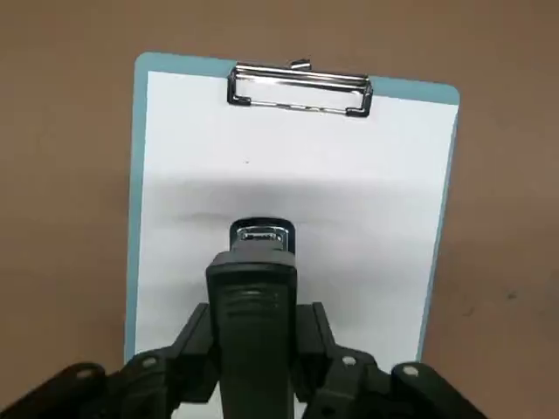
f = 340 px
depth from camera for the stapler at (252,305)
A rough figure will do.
About 115mm

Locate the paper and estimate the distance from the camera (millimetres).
(350,201), 239mm

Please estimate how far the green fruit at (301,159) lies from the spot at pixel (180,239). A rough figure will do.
Not in the image

